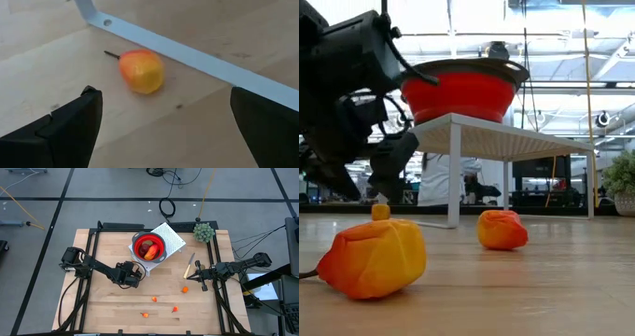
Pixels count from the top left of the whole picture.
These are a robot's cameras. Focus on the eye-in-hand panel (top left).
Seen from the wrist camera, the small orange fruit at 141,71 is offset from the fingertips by 0.6 in left.
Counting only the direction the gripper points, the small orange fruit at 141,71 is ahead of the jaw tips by 0.8 in.
